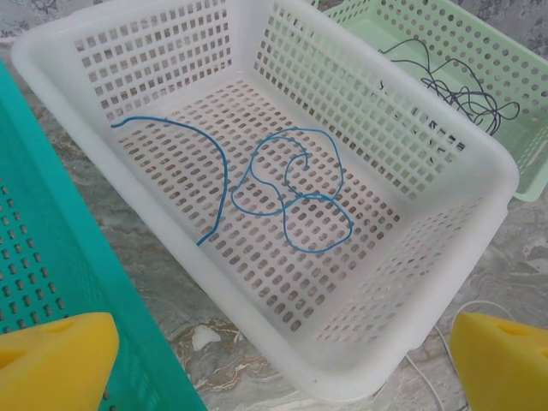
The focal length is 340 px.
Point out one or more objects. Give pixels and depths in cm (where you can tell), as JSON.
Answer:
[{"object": "looped strand", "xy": [295, 130]}, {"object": "curved strand", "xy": [224, 171]}, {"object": "white basket", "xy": [479, 163], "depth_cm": 29.0}]

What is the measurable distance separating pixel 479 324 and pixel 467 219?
0.637 ft

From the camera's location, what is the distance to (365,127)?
353mm

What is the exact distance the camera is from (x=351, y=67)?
33.3 cm

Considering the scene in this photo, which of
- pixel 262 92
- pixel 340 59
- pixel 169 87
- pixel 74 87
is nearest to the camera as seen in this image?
pixel 74 87

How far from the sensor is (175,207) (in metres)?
0.310

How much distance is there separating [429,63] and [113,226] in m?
0.487

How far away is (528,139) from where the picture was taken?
1.466 feet

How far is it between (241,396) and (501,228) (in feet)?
1.085

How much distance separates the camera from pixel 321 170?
0.363 metres

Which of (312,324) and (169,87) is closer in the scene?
(312,324)

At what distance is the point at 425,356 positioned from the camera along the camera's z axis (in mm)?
288

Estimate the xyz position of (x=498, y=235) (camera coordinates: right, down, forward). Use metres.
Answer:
(0.247, 0.032, 0.372)

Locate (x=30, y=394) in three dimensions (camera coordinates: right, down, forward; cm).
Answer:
(-4.8, 3.6, 6.4)

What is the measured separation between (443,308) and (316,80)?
0.865 feet

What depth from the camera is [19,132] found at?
20.9cm

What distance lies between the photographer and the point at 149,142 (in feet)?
1.131

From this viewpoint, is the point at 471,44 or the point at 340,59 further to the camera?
the point at 471,44
